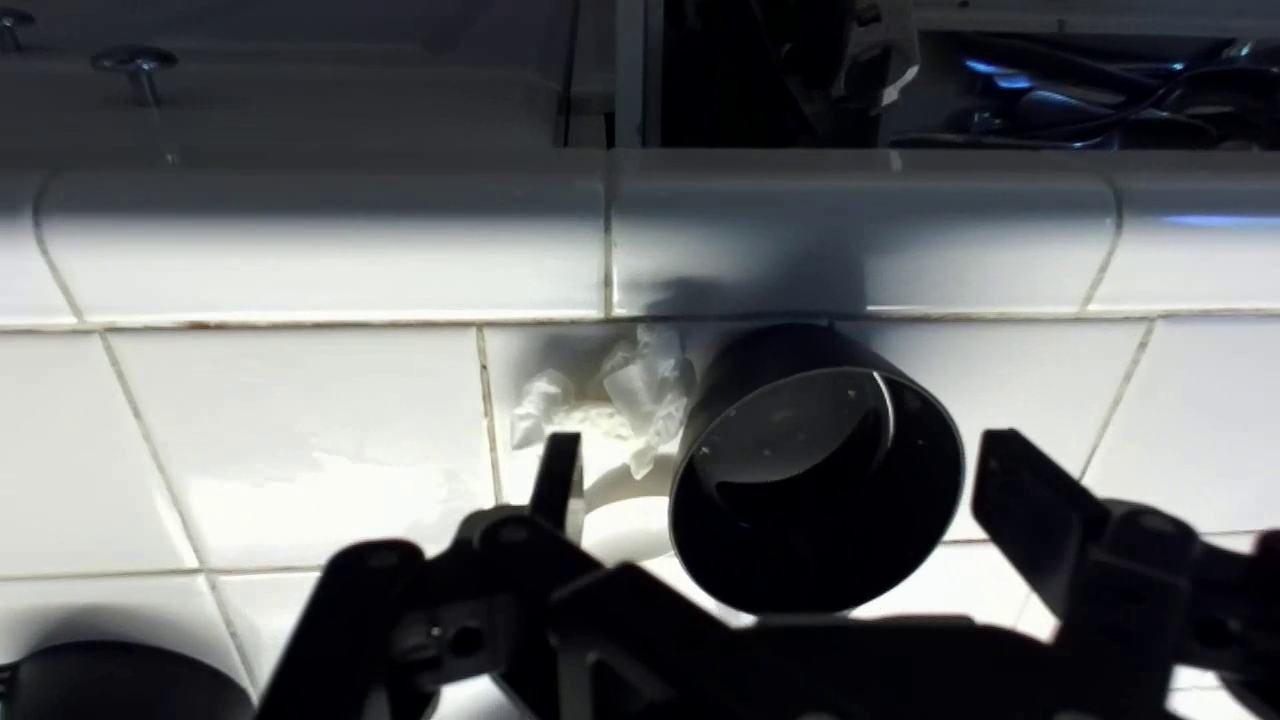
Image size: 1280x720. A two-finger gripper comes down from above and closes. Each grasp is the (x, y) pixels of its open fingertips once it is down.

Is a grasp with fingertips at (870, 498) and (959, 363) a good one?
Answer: No

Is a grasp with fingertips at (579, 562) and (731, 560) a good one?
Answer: No

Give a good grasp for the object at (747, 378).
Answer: [[581, 464], [760, 465]]

